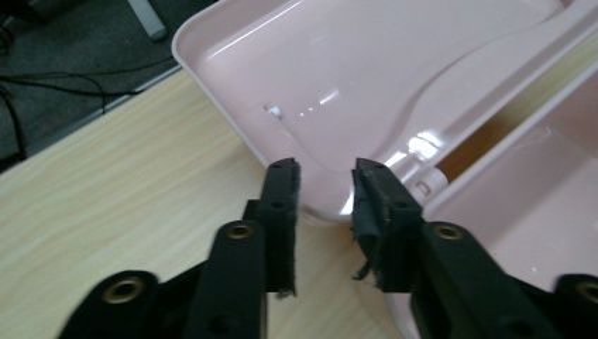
Let me know how far beyond the spot at (219, 260) the spot at (216, 117) sits along the viewing direction. In cm, please.
roughly 21.5cm
What's the front-to-back distance from the spot at (564, 125) to the spot at (114, 50), relative to the camera (cm)?
roughly 92.6cm
distance camera the spot at (481, 180)
In cm, please.
roughly 23.4cm
Is the spot at (253, 263) nearer the camera than the spot at (224, 167) is? (Y/N)
Y
Any idea how far the spot at (114, 50) is from the spot at (481, 180) (cm)?
roughly 135.1cm
